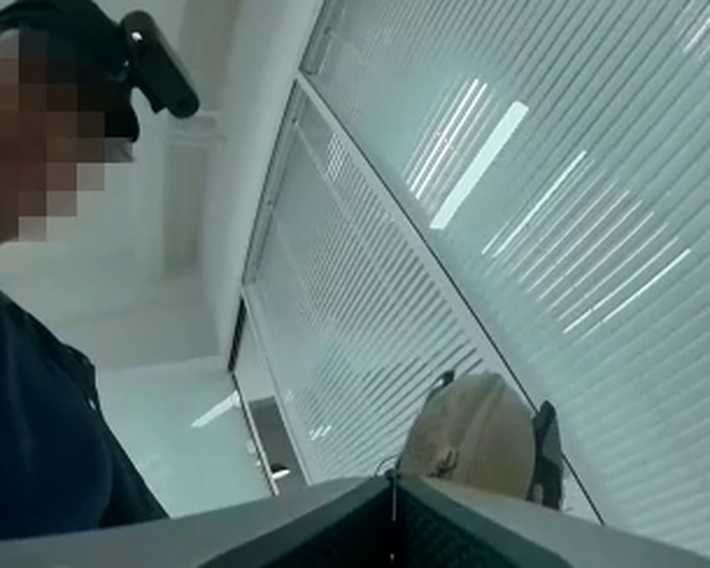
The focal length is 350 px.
1. At what distance from the camera does the spot at pixel (226, 350) appear?
2.45 m
2. What distance is there between the spot at pixel (271, 143) and the spot at pixel (499, 94)?
1.02 m
3. the camera and the spot at pixel (180, 485) more than 1.5 m apart? Return a boolean.
true
4. From the camera, how far is the spot at pixel (271, 143)?
1.35 m
5. For this image, is the camera closer to the spot at pixel (499, 94) or not, when compared with the spot at pixel (548, 438)? Return a boolean.
false
6. Is the spot at pixel (80, 327) located more distant from the camera compared to the spot at pixel (434, 8)? Return a boolean.
true
7. Let me check the distance from the spot at pixel (80, 327) to the spot at pixel (434, 8).
3.19 m
